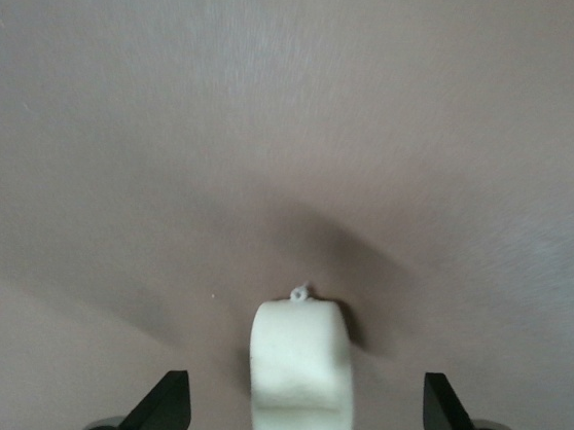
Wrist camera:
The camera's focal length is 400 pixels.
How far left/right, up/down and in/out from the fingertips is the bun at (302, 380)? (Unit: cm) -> left by 0.0 centimetres, up by 1.5 centimetres, back by 1.8 centimetres
